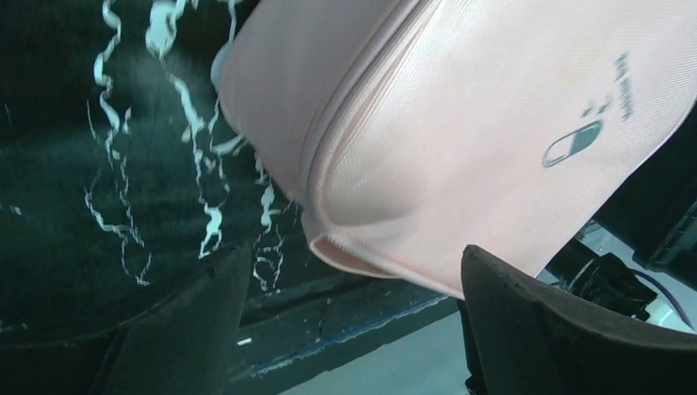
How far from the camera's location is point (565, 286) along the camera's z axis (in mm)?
550

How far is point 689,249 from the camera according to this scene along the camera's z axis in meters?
0.53

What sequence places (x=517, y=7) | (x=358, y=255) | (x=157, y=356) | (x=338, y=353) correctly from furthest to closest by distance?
(x=338, y=353) > (x=358, y=255) > (x=517, y=7) > (x=157, y=356)

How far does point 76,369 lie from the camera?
0.06m

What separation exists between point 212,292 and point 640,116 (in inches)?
9.76

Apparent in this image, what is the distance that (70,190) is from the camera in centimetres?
18.4

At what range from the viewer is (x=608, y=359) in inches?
2.37

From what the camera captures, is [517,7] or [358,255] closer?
[517,7]

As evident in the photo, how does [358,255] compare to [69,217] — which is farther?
[69,217]

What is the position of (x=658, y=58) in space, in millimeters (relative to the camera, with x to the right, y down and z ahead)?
(161, -72, 204)

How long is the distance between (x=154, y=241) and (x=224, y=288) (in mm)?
123

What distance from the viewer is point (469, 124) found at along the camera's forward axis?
0.15m

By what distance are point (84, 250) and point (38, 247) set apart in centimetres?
1.9

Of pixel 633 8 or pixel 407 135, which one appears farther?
pixel 633 8

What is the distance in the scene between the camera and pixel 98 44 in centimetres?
15.8

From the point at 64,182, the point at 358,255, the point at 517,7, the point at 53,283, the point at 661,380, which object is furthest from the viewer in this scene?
the point at 53,283

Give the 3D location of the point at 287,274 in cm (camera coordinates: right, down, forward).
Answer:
(-4.5, 5.7, 30.2)

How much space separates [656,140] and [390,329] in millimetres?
311

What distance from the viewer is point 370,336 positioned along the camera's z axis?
0.44 meters

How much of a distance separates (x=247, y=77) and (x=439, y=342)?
0.52 meters

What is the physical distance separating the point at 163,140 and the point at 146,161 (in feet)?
0.04

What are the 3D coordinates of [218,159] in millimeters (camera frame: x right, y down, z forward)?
(-68, -20, 216)

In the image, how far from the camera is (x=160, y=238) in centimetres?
22.4
